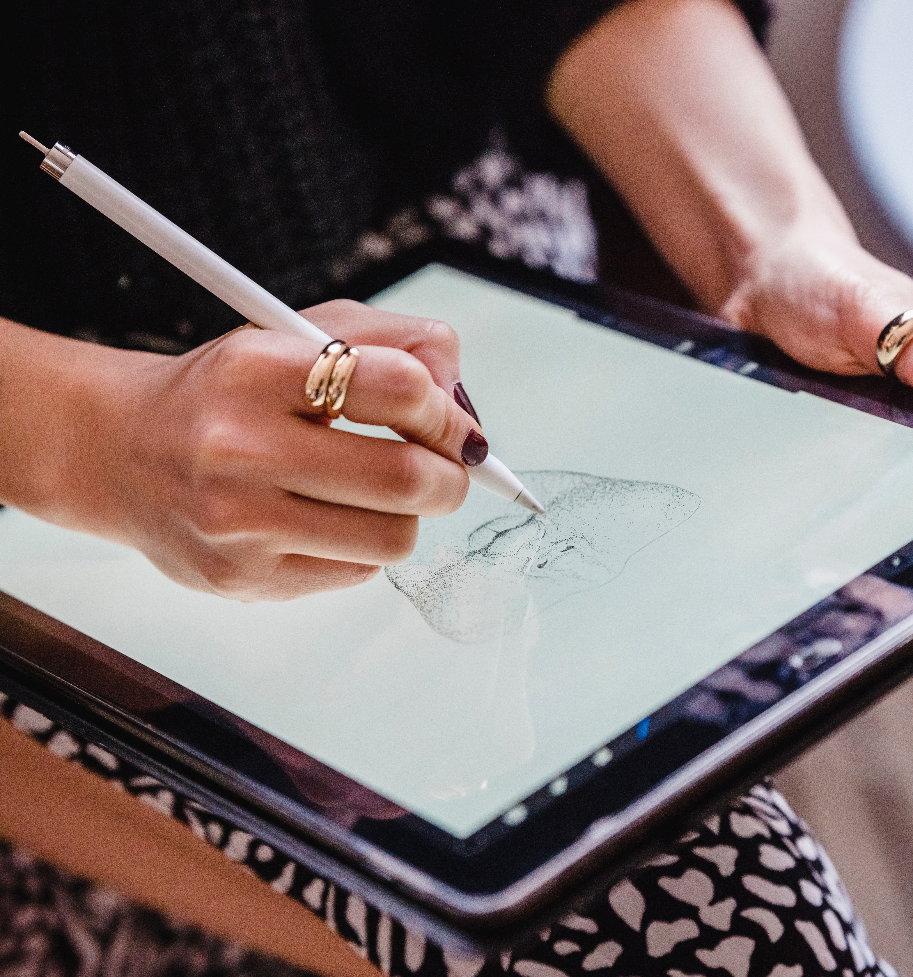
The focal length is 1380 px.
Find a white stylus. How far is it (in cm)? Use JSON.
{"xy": [223, 276], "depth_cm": 35.8}
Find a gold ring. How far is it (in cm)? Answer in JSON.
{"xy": [340, 381], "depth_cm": 33.0}
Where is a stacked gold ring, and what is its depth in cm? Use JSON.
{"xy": [331, 377], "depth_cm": 33.1}
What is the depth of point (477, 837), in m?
0.312
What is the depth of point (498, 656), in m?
0.354
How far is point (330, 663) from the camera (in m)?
0.361
